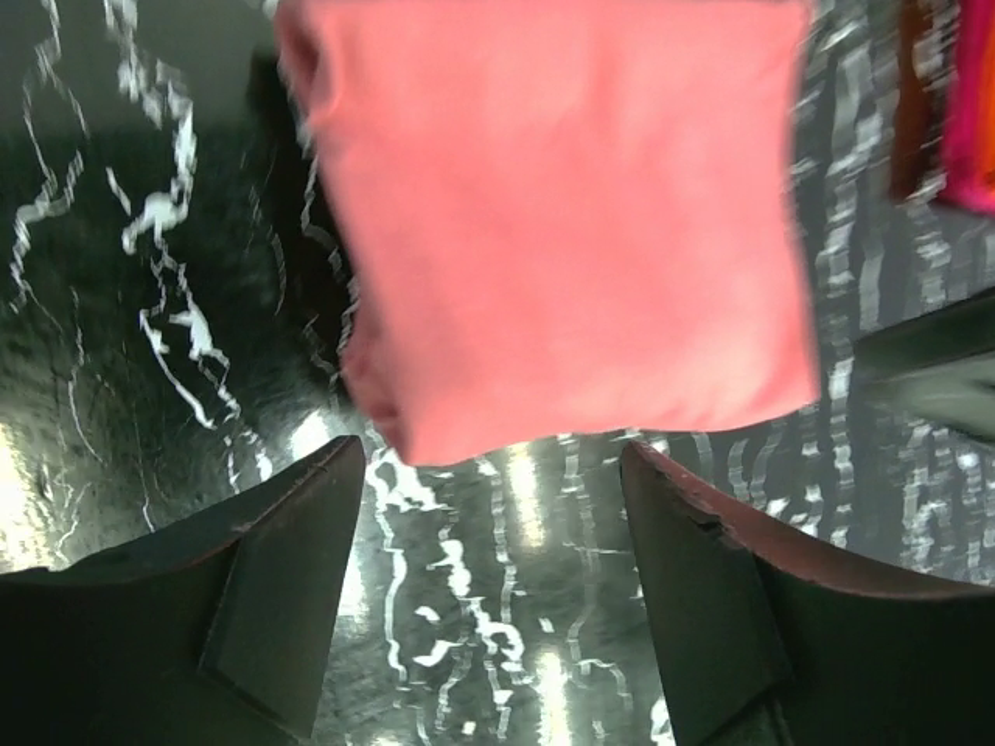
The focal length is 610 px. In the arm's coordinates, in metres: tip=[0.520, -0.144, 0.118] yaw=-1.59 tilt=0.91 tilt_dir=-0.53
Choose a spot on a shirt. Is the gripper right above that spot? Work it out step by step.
Shirt: at (560, 218)
Where the gripper would land: (420, 429)
Offset right in the image ≈ 0.058 m
Offset up in the image ≈ 0.069 m
Image right, in the arm's axes = (cos(yaw), sin(yaw)) = (cos(-1.59), sin(-1.59)) = (-0.019, -1.000)
Image up, in the arm's axes = (-sin(yaw), cos(yaw)) = (1.000, -0.019)
Move = offset right × image right + offset up × image up = 0.058 × (-0.019, -1.000) + 0.069 × (1.000, -0.019) = (0.068, -0.059) m
Target = tip + move = (0.520, -0.144) + (0.068, -0.059) = (0.588, -0.203) m
Distance to move = √(0.068² + (-0.059)²) = 0.090 m
Lined up (within 0.02 m)? 0.090 ≥ 0.02, so no
